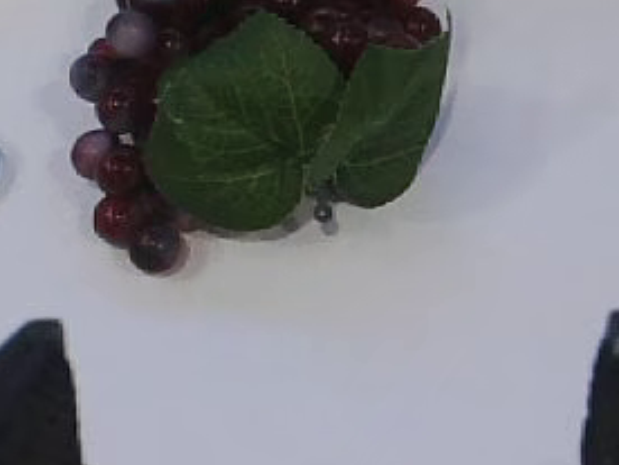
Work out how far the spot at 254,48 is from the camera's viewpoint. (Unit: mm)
about 359 millimetres
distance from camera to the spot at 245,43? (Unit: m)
about 0.361 metres
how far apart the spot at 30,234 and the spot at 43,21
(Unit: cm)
about 10.7 centimetres
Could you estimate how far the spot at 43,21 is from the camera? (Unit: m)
about 0.461 metres
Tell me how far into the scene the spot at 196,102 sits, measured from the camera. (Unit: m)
about 0.368 metres
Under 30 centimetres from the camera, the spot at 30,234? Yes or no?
no
